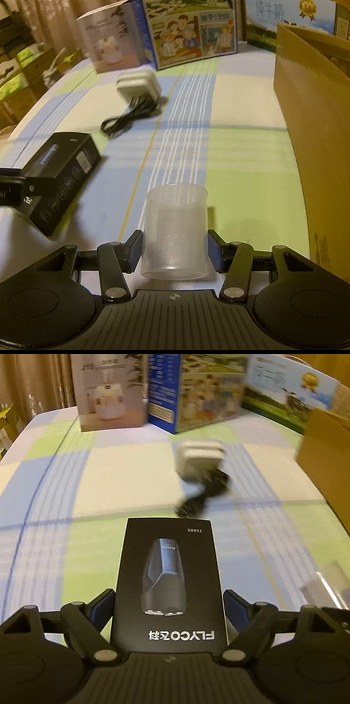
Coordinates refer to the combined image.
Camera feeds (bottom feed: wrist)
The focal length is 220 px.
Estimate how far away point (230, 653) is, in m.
0.06
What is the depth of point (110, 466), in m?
0.33
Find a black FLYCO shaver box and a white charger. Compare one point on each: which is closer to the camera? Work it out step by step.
Black FLYCO shaver box: at (168, 583), depth ≈ 14.6 cm
White charger: at (199, 458), depth ≈ 27.1 cm
Comparison: 14.6 < 27.1
Closer to the camera: black FLYCO shaver box
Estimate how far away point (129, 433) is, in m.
0.39
